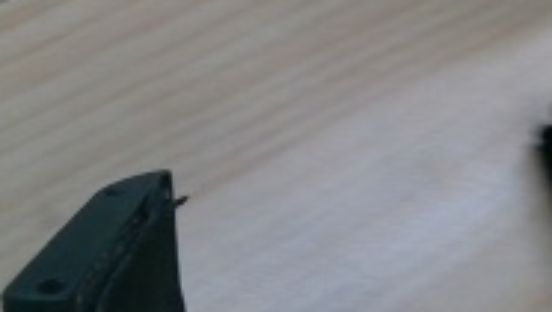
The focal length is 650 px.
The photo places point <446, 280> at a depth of 6.0 inches.
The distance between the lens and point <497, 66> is 7.0 inches.
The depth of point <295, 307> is 6.0 inches.
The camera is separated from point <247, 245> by 6.2 inches.
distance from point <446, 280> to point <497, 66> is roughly 2.5 inches
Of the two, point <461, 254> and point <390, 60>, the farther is point <390, 60>.
